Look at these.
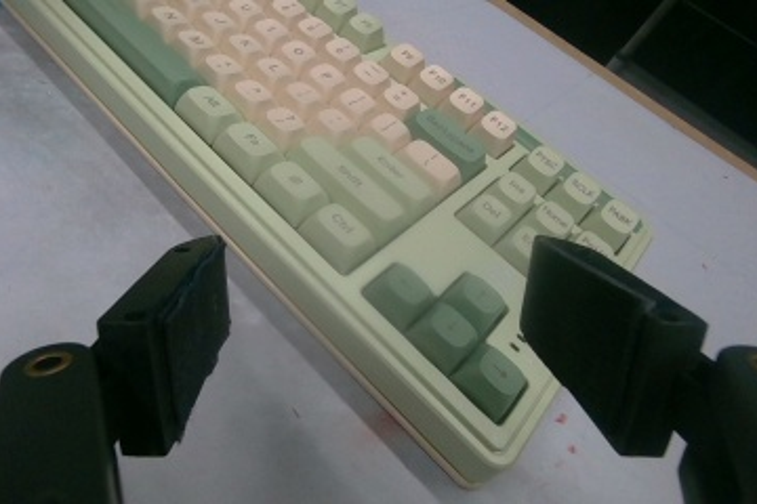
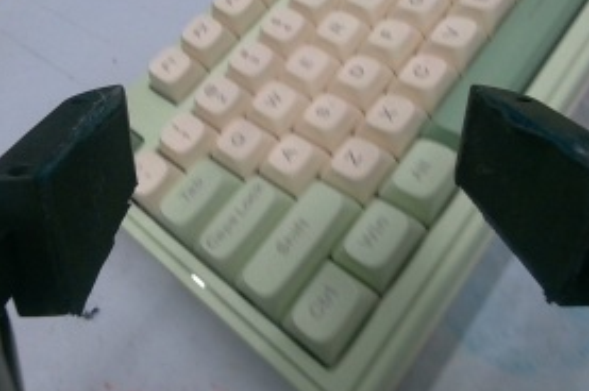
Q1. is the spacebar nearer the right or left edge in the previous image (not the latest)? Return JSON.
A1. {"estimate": "left"}

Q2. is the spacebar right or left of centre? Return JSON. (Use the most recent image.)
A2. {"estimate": "right"}

